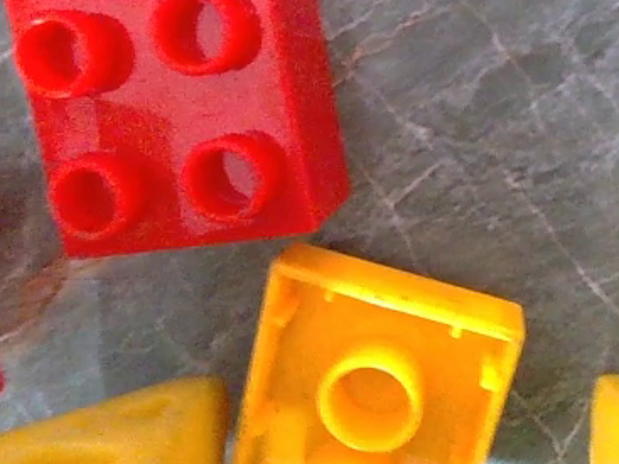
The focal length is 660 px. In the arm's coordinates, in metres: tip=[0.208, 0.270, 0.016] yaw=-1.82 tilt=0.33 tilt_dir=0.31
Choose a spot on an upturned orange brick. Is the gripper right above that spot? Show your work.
Upturned orange brick: pixel (368, 436)
Going straight down, the gripper lands at: (411, 407)
Error right in the picture ≈ -0.003 m
Error up in the picture ≈ 0.001 m
Picture right, in the arm's axes = (cos(yaw), sin(yaw)) = (cos(-1.82), sin(-1.82)) = (-0.247, -0.969)
Picture up, in the arm's axes = (-sin(yaw), cos(yaw)) = (0.969, -0.247)
Move = error right · picture right + error up · picture up = -0.003 · (-0.247, -0.969) + 0.001 · (0.969, -0.247) = (0.002, 0.003) m
Goal = tip + move = (0.208, 0.270) + (0.002, 0.003) = (0.210, 0.273) m
Distance to move = √(0.002² + 0.003²) = 0.004 m
Lined up (within 0.02 m)? 0.004 < 0.02, so yes
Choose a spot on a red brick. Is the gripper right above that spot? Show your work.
Red brick: pixel (149, 14)
Going straight down, the gripper lands at: (411, 407)
Error right in the picture ≈ -0.026 m
Error up in the picture ≈ 0.054 m
Picture right, in the arm's axes = (cos(yaw), sin(yaw)) = (cos(-1.82), sin(-1.82)) = (-0.247, -0.969)
Picture up, in the arm's axes = (-sin(yaw), cos(yaw)) = (0.969, -0.247)
Move = error right · picture right + error up · picture up = -0.026 · (-0.247, -0.969) + 0.054 · (0.969, -0.247) = (0.059, 0.012) m
Goal = tip + move = (0.208, 0.270) + (0.059, 0.012) = (0.267, 0.282) m
Distance to move = √(0.059² + 0.012²) = 0.060 m
Lined up (within 0.02 m)? 0.060 ≥ 0.02, so no
